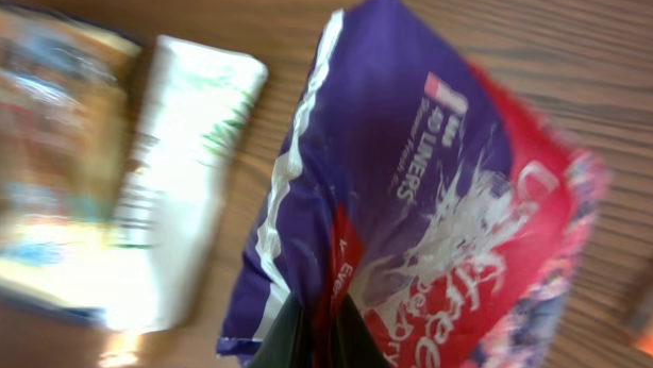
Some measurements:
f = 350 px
Input: Could you tell me how far apart pixel column 590, row 346 and pixel column 195, row 60 really are (centimeters)? Answer in JSON.
Output: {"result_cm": 29.6}
Input: How far is it from pixel column 77, row 321 over to pixel column 621, row 241 (centimeters)? Answer in JSON.
Output: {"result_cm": 39.9}
Input: Report the depth value at pixel column 148, row 172. Report lengths in centimeters. Answer in JSON.
Output: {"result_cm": 20.3}
Input: Please report the distance between the lens and pixel column 621, row 241. Report lengths in centimeters. Answer in JSON.
Output: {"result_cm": 19.4}
Input: Tell me the distance from the camera to pixel column 34, row 39. Report lengths in centimeters. Answer in JSON.
Output: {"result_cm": 22.0}
